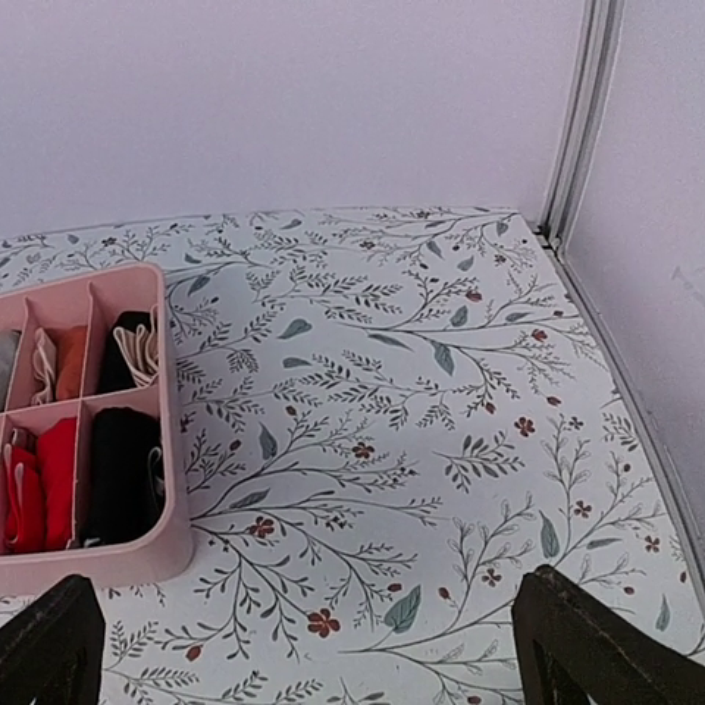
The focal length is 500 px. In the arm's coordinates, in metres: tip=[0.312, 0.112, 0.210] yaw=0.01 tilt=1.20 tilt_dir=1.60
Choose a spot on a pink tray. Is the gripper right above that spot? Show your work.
Pink tray: pixel (6, 566)
Spot straight below the gripper: (328, 685)
Offset right in the picture ≈ -0.167 m
Offset up in the picture ≈ 0.042 m
Picture right, in the arm's axes = (cos(yaw), sin(yaw)) = (cos(0.01), sin(0.01)) = (1.000, 0.010)
Picture up, in the arm's axes = (-sin(yaw), cos(yaw)) = (-0.010, 1.000)
Move = offset right * picture right + offset up * picture up = -0.167 * (1.000, 0.010) + 0.042 * (-0.010, 1.000) = (-0.167, 0.040) m
Target = tip + move = (0.312, 0.112) + (-0.167, 0.040) = (0.145, 0.152) m
Length of the move = sqrt((-0.167)^2 + 0.040^2) = 0.172 m
Lined up (within 0.02 m)? 0.172 >= 0.02, so no
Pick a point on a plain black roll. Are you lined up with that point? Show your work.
Plain black roll: pixel (119, 473)
Spot straight below the gripper: (328, 685)
Offset right in the picture ≈ -0.117 m
Offset up in the picture ≈ 0.111 m
Picture right, in the arm's axes = (cos(yaw), sin(yaw)) = (cos(0.01), sin(0.01)) = (1.000, 0.010)
Picture up, in the arm's axes = (-sin(yaw), cos(yaw)) = (-0.010, 1.000)
Move = offset right * picture right + offset up * picture up = -0.117 * (1.000, 0.010) + 0.111 * (-0.010, 1.000) = (-0.118, 0.110) m
Target = tip + move = (0.312, 0.112) + (-0.118, 0.110) = (0.194, 0.222) m
Length of the move = sqrt((-0.118)^2 + 0.110^2) = 0.161 m
Lined up (within 0.02 m)? 0.161 >= 0.02, so no
